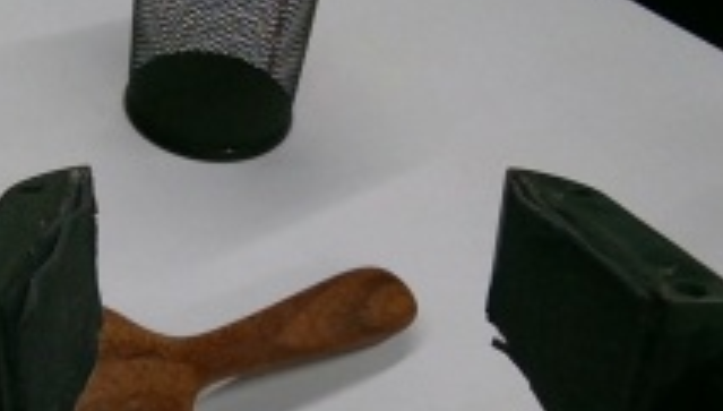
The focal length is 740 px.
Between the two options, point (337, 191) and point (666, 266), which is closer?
point (666, 266)

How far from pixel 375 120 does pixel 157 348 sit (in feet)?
0.689

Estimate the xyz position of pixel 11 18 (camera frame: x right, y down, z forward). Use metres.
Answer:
(-0.189, -0.102, 0.378)

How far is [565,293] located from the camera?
0.300 ft

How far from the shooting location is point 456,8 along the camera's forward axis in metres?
0.509

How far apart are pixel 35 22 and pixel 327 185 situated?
0.187m

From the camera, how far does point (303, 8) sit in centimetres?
30.5

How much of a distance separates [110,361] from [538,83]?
0.338 meters

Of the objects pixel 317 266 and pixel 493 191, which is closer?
pixel 317 266

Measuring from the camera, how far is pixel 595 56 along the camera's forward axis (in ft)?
1.667

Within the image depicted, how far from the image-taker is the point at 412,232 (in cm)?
33.6

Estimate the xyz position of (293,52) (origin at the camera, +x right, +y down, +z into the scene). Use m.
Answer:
(-0.030, -0.066, 0.319)

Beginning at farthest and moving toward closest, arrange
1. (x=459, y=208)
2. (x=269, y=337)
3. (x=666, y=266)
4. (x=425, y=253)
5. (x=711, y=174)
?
(x=711, y=174), (x=459, y=208), (x=425, y=253), (x=269, y=337), (x=666, y=266)

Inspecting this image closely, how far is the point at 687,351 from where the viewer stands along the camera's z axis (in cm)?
7.9

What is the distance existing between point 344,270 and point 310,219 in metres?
0.031

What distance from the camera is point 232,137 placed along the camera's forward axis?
0.331m

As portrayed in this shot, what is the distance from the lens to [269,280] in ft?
0.955
